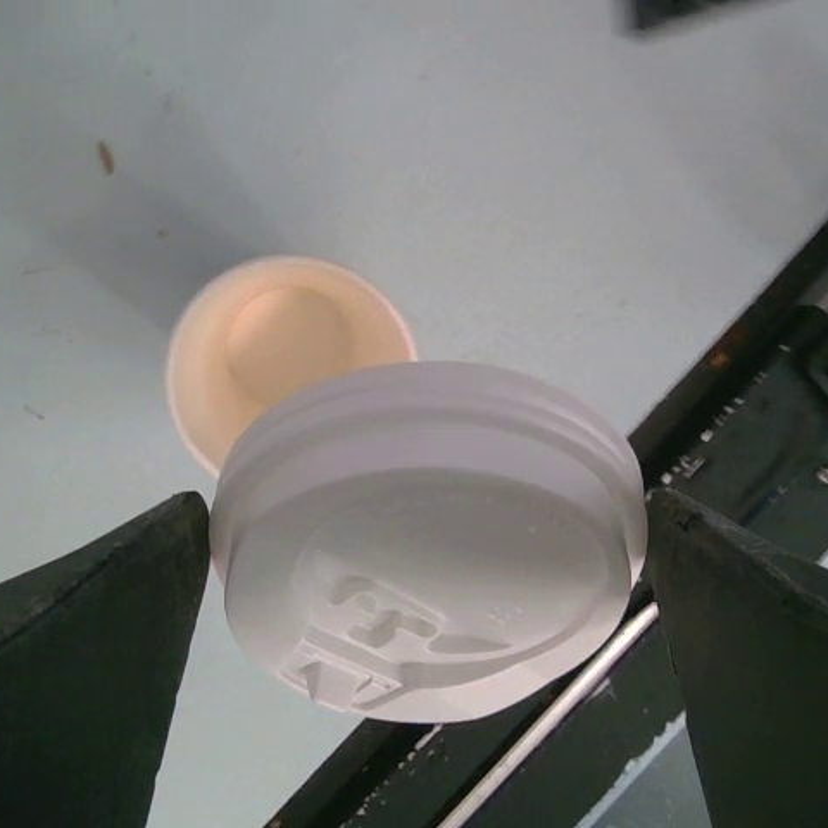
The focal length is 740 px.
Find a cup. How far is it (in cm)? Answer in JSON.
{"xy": [287, 323], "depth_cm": 36.2}
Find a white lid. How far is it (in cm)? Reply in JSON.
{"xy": [428, 508], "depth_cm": 12.3}
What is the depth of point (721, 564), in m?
0.110
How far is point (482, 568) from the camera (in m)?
0.131
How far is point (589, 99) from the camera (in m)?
0.374
